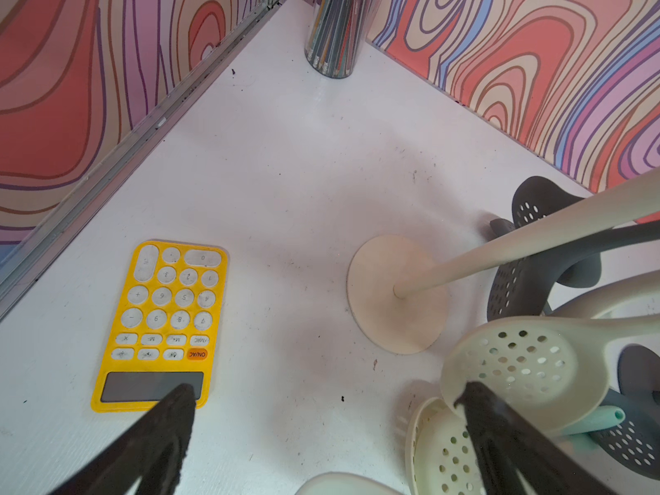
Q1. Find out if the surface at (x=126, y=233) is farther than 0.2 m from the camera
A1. Yes.

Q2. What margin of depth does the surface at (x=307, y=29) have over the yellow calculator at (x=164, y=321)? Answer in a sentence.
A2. It's 0.199 m deeper.

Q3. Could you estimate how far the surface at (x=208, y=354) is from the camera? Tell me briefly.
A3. Somewhere near 0.252 m.

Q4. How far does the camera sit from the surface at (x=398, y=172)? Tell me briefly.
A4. Estimated at 0.414 m.

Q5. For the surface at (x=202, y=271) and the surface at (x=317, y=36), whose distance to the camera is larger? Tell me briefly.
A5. Probably the surface at (x=317, y=36).

